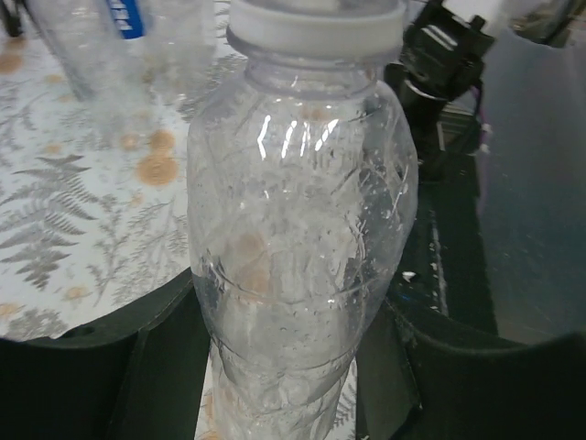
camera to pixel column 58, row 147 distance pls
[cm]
40 cm
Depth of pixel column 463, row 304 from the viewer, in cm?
37 cm
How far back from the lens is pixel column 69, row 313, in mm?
322 mm
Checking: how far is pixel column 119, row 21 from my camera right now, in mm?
386 mm
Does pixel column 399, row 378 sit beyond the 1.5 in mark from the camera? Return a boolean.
true
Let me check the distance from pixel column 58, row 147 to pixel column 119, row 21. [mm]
155 mm
